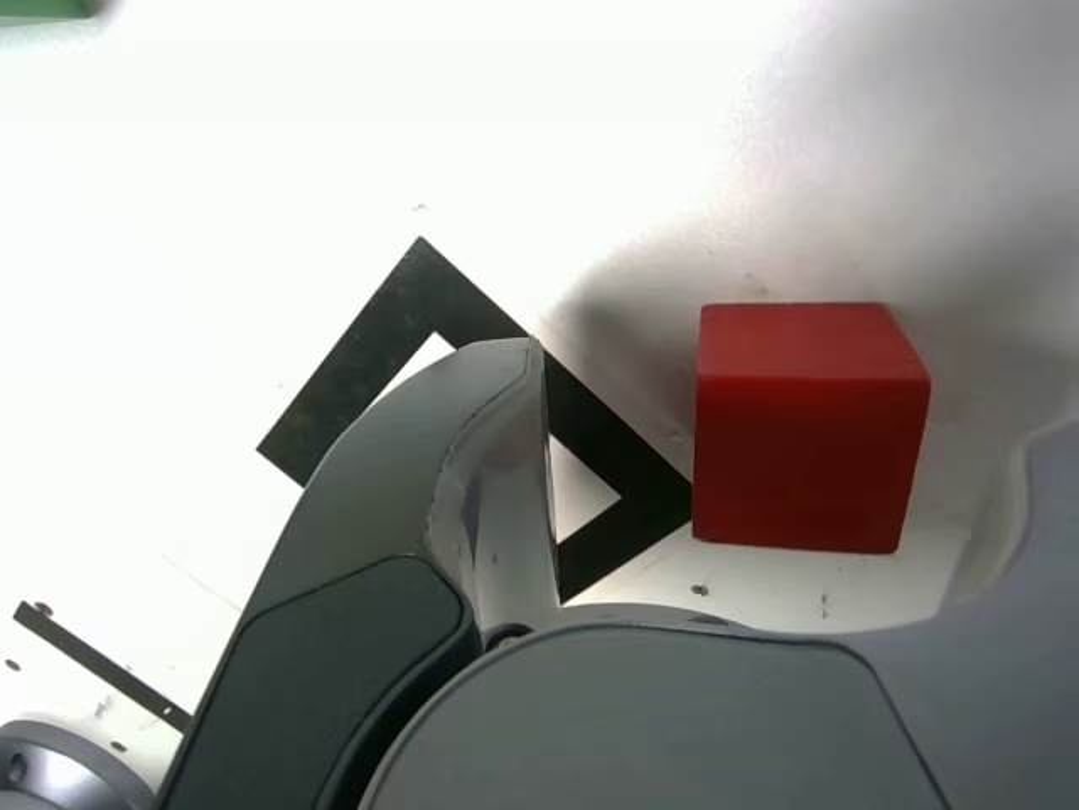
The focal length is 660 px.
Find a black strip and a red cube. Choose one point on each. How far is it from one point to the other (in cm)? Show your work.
Black strip: pixel (27, 616), depth ≈ 29.9 cm
Red cube: pixel (811, 388), depth ≈ 11.6 cm
Offset across the image ≈ 29.8 cm
Depth offset = 29.9 - 11.6 = 18.3 cm
Straight-line distance = √(offset across the image² + depth offset²) = √(29.8² + 18.3²) = 35.0 cm
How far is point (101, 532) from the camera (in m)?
0.255
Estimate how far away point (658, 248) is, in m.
0.151
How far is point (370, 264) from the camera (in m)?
0.171
